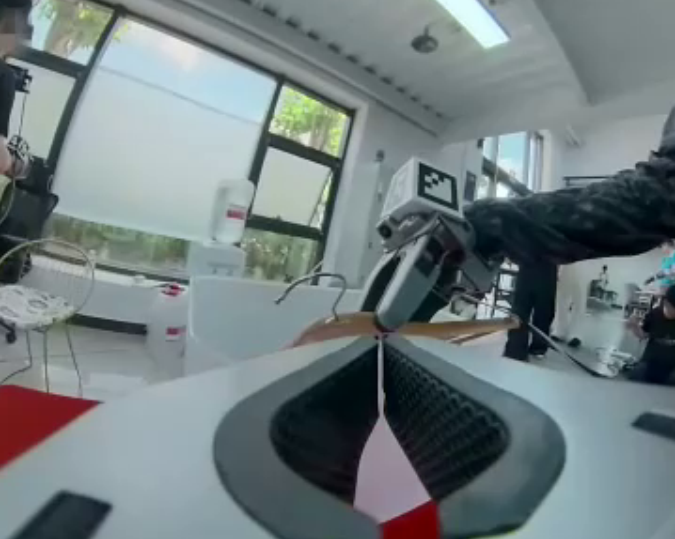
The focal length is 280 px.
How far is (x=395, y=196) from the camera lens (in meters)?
0.321

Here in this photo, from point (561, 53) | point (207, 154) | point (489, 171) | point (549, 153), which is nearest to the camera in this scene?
point (561, 53)

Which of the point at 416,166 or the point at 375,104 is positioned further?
the point at 375,104

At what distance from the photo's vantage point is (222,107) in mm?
2450

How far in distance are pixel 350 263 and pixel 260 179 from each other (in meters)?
1.284

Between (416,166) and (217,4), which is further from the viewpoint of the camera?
(217,4)

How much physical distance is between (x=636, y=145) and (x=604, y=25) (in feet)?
20.421

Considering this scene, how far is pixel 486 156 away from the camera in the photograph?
437.3 centimetres

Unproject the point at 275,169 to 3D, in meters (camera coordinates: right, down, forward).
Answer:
(-0.685, -1.032, 2.904)

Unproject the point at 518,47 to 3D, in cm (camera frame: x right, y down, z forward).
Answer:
(150.8, -181.2, 159.7)

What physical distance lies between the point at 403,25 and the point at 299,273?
2827 mm

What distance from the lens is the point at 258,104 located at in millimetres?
2587

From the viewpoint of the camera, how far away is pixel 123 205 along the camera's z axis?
2.314m

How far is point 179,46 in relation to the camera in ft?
6.693

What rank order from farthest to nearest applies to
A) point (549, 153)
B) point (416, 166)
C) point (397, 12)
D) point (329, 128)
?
point (549, 153), point (329, 128), point (397, 12), point (416, 166)

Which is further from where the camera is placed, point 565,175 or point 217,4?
point 565,175

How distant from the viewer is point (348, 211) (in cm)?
289.3

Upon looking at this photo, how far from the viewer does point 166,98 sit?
2.183 m

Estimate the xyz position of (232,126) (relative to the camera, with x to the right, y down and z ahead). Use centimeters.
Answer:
(-109.7, -136.0, 255.4)

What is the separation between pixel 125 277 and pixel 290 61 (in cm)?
248.8

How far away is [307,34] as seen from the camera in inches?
84.96

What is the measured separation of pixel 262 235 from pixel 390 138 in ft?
6.189

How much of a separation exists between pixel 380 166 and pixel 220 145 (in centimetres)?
159.9
